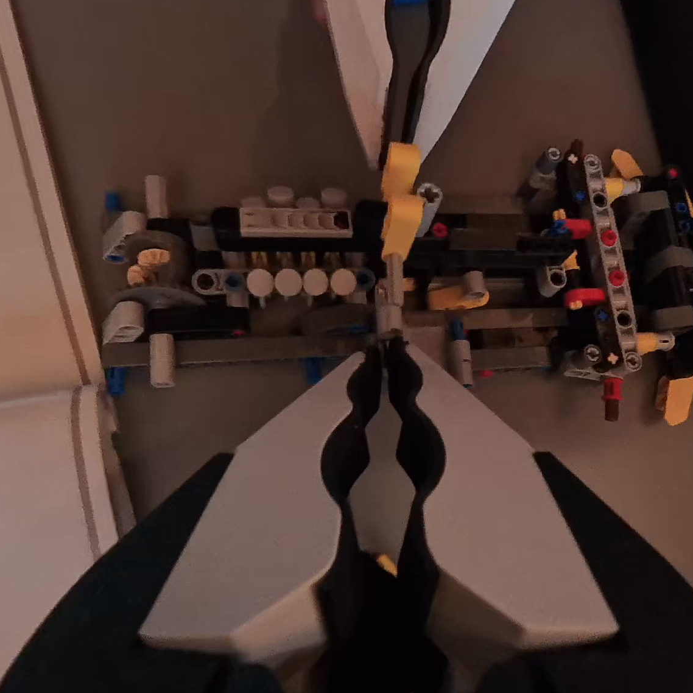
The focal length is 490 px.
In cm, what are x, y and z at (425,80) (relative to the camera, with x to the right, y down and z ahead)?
(2.3, -7.1, 14.6)

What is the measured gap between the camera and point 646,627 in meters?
0.058

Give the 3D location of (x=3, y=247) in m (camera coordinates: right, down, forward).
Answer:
(-0.111, -0.030, 0.177)

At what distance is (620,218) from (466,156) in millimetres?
69

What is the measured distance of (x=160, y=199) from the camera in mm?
179

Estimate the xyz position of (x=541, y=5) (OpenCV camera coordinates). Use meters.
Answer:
(0.095, -0.159, 0.252)

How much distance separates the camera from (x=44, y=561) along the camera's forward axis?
0.140m

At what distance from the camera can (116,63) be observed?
0.208 meters

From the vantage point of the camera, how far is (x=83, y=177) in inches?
7.58

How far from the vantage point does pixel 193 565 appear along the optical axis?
0.237 feet

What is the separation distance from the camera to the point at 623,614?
6.0cm

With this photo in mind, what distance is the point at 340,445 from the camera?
99mm

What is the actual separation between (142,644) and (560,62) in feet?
0.917

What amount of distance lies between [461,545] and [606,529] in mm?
25

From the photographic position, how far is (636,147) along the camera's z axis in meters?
0.236

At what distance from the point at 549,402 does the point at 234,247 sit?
0.131 metres
